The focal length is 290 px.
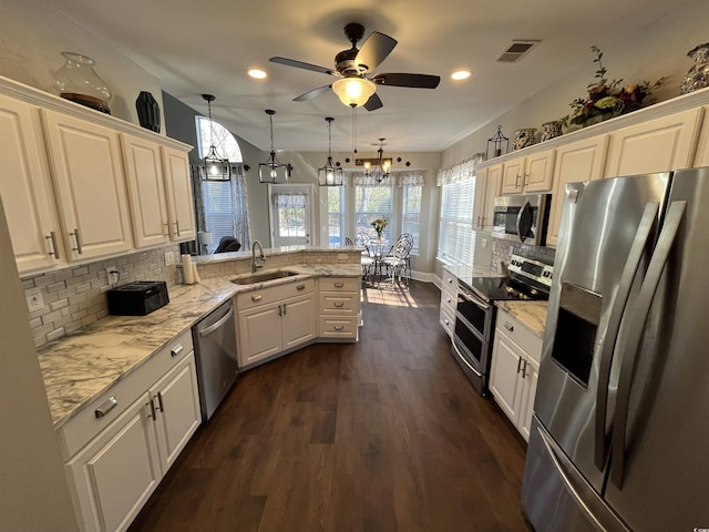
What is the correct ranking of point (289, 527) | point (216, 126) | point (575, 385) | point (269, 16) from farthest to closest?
point (216, 126) → point (269, 16) → point (289, 527) → point (575, 385)

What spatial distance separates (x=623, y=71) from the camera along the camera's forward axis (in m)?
2.06

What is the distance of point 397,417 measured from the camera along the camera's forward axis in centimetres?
234

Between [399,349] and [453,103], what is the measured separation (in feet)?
9.52

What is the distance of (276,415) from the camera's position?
2346 millimetres

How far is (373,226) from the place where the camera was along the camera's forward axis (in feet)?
22.0

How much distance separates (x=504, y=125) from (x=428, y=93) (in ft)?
4.09

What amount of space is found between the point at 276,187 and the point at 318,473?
5.68 meters

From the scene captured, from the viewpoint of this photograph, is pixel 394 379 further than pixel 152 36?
Yes

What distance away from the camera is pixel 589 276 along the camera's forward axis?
3.81 feet

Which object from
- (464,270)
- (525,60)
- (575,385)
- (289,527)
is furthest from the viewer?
(464,270)

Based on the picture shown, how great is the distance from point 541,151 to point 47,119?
121 inches

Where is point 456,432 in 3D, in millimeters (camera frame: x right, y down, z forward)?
(767, 1248, 2182)

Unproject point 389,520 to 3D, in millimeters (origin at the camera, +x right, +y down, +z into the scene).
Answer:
(189, 1378, 1579)

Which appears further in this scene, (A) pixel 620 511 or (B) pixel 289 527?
(B) pixel 289 527

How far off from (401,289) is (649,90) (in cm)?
447

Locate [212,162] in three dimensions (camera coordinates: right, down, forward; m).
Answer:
(-1.75, -1.27, 3.58)

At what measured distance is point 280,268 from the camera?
3.59 meters

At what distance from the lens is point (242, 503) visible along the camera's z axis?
166 cm

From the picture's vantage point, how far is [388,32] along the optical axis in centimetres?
201

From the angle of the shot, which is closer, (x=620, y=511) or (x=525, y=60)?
(x=620, y=511)

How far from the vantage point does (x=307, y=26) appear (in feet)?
6.34

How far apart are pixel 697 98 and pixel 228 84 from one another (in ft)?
11.0
